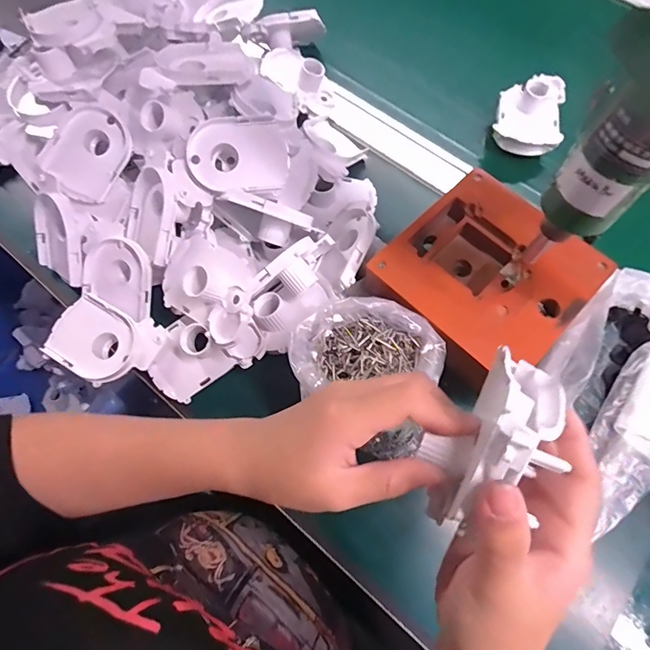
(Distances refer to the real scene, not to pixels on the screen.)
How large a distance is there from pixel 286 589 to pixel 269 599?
0.023 meters

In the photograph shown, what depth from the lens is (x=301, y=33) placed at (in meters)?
0.526

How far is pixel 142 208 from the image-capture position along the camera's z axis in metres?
0.404

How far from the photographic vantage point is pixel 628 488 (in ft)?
1.120

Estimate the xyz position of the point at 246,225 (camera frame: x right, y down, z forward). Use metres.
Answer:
(-0.074, -0.094, 0.409)

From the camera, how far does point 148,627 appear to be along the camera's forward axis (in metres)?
0.203

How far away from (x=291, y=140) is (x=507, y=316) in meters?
0.246

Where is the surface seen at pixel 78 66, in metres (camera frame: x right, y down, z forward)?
(-0.229, -0.240, 0.402)

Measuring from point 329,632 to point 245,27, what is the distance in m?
0.608

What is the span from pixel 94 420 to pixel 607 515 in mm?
383

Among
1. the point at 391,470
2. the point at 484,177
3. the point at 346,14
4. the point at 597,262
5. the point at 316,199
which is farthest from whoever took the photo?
the point at 346,14

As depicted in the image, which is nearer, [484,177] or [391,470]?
[391,470]

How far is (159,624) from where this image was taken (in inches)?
8.14

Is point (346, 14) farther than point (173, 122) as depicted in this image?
Yes

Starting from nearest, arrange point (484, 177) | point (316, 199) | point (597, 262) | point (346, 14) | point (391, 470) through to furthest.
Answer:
point (391, 470), point (597, 262), point (484, 177), point (316, 199), point (346, 14)

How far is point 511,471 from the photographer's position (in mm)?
180

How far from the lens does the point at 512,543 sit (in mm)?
175

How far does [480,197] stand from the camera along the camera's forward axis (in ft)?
1.275

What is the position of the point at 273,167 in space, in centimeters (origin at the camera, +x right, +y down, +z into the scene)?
(-4.6, -14.2, 39.1)

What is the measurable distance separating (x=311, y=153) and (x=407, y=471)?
31.7cm

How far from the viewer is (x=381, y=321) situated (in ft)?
1.145

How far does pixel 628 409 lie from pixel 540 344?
0.103m

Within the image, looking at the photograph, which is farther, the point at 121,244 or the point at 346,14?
the point at 346,14
